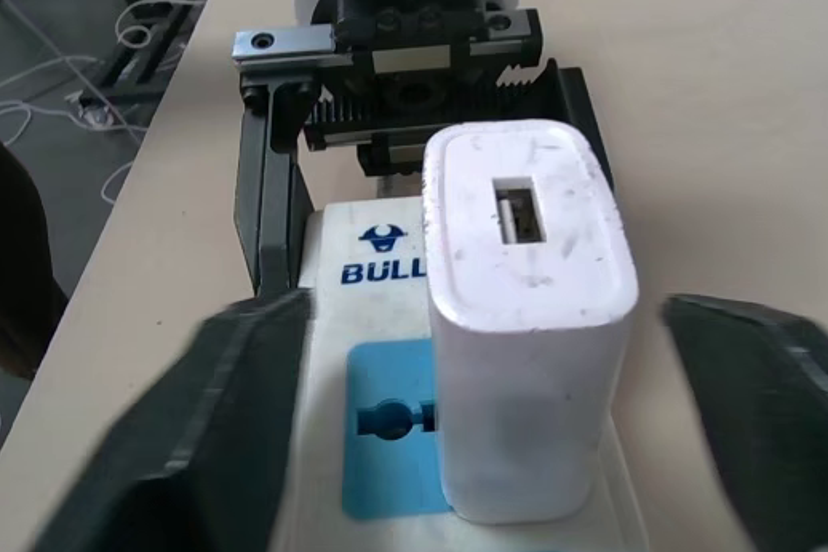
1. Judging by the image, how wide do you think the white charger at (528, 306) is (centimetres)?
2.3
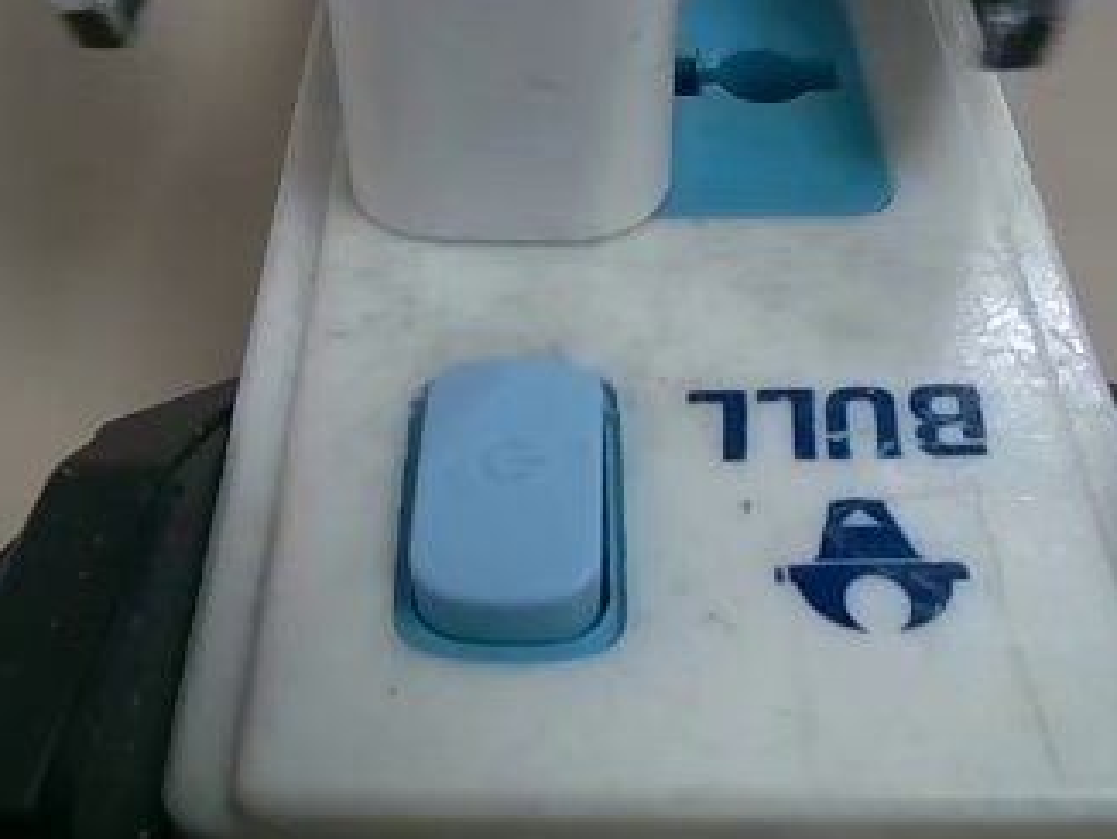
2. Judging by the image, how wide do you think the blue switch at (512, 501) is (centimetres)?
1.2
